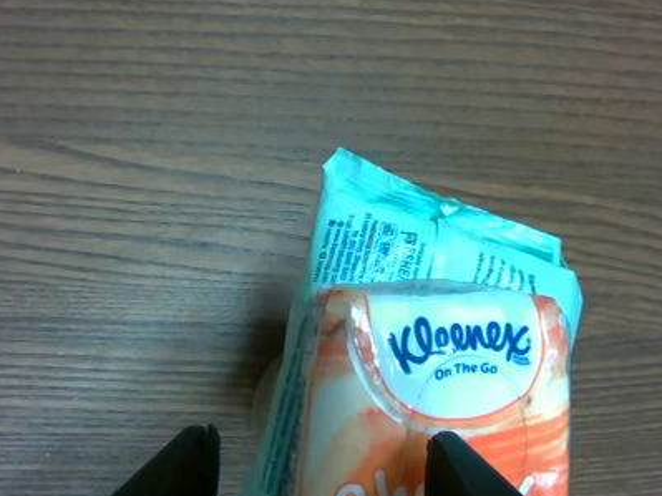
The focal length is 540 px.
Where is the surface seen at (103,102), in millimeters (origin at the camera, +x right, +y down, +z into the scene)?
(-97, -62, 229)

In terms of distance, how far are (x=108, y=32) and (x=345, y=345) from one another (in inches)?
8.00

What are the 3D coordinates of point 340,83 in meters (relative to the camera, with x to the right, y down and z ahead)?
(0.005, -0.078, 0.258)

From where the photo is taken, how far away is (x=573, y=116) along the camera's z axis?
0.945ft

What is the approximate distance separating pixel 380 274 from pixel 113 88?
0.538 feet

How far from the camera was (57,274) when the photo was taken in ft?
0.690

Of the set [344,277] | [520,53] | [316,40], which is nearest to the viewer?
[344,277]

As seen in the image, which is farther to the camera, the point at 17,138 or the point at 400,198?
the point at 17,138

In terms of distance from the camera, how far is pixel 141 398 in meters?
0.209

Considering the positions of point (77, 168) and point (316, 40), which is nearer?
point (77, 168)

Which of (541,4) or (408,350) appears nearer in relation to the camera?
(408,350)

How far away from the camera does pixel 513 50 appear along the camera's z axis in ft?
0.943

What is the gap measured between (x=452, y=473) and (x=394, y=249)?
0.065 meters

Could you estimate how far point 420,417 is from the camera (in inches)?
3.96

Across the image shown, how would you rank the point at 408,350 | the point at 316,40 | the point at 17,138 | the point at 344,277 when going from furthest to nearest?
1. the point at 316,40
2. the point at 17,138
3. the point at 344,277
4. the point at 408,350

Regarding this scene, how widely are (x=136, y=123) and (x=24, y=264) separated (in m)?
0.074

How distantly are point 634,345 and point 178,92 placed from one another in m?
0.252

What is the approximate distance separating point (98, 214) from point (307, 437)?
157mm

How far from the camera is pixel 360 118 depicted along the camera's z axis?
0.844 feet

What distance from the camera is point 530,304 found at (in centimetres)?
11.1

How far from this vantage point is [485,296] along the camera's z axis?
110mm

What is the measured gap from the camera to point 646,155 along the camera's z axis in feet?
0.968

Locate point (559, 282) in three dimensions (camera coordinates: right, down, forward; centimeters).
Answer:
(6.1, 0.9, 14.4)
